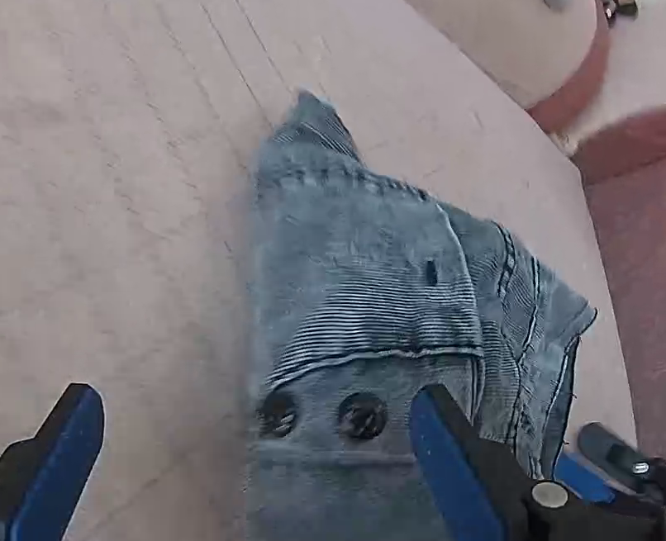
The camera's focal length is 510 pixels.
What's the distance to the pants @ (366,360) from the camera position? No need to be exact.
I'd say 172 mm.
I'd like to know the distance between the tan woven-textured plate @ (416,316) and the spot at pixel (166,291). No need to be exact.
This image doesn't seem to have a tan woven-textured plate in it.
